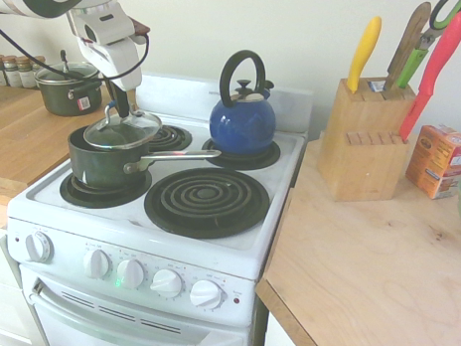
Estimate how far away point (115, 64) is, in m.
0.592
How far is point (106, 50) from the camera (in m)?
0.584
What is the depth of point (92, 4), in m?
0.580
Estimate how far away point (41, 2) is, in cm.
50.0
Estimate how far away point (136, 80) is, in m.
0.622
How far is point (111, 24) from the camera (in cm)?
57.9
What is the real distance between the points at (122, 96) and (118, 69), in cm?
12.3
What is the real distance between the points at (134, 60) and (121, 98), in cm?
12.8
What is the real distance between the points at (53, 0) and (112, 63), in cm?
11.7
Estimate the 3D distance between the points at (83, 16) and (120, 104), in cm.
17.6
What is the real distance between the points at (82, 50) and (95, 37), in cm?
16.8
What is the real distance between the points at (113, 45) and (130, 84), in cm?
6.2
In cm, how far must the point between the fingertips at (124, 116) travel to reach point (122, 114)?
1.5
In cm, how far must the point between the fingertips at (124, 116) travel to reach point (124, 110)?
2.0
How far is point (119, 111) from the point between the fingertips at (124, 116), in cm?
2.4
